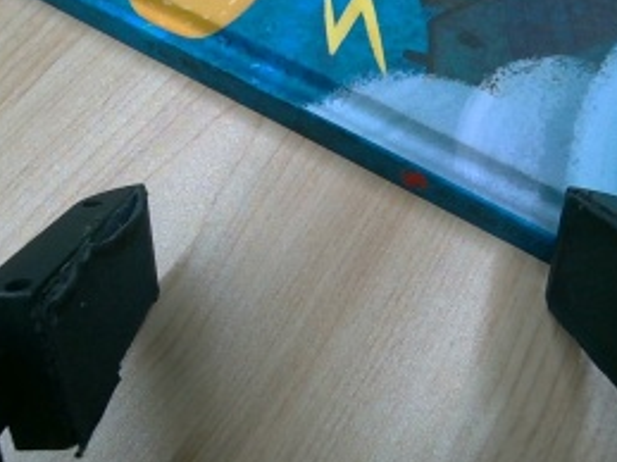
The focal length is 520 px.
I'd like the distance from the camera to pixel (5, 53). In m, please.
Around 0.129 m.
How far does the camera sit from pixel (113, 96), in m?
Around 0.124 m.
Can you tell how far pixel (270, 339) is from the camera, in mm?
Around 100 mm.
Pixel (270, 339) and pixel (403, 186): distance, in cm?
Around 4.3 cm.
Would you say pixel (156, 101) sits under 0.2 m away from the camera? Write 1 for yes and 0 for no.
1
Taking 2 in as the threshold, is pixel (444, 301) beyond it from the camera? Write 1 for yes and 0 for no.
1
